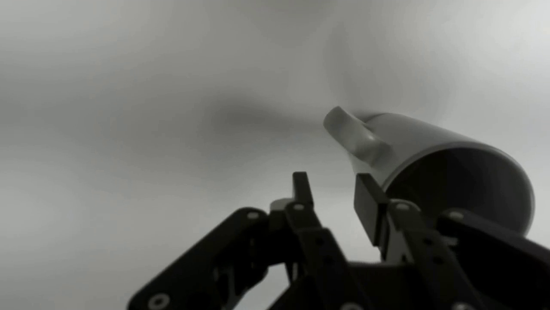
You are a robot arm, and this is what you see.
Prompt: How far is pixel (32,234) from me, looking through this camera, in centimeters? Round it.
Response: 35 centimeters

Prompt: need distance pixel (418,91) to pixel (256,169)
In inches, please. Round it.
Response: 6 inches

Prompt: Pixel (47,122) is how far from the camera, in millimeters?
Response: 304 millimeters

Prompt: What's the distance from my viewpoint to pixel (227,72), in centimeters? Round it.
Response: 28 centimeters

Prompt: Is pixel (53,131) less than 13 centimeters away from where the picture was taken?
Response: No

